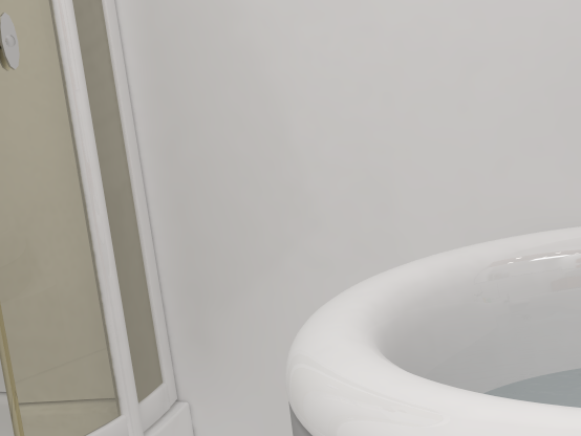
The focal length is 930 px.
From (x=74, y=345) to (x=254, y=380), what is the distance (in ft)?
1.49

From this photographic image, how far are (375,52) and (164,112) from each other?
1.75 ft

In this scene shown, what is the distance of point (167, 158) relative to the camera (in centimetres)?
214

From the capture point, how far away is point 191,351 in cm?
222

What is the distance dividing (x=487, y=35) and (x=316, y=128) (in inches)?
16.0

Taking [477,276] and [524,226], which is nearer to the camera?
[477,276]

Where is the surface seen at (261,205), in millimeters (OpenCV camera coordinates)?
(-64, -27, 2060)

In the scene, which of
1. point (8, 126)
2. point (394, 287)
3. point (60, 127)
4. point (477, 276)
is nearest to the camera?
point (394, 287)

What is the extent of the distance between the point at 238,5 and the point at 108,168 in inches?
17.8

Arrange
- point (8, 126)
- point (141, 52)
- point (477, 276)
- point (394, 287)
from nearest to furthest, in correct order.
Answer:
point (394, 287) → point (477, 276) → point (8, 126) → point (141, 52)

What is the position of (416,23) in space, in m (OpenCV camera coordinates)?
(0.25, -0.38, 1.82)

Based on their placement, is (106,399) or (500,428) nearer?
(500,428)

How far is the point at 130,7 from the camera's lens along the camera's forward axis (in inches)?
82.9

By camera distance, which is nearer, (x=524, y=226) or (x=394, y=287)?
(x=394, y=287)

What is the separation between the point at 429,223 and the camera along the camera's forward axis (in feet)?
6.21

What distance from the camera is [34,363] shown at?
1827 mm

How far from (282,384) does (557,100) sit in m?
0.88

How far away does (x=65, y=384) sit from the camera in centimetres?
188

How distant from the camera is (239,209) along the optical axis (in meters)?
2.08

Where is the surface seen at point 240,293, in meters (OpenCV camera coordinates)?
(-0.11, 0.17, 2.13)

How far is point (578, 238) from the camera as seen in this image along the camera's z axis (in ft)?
5.22

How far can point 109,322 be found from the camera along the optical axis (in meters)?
1.99

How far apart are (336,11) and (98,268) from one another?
0.73 m
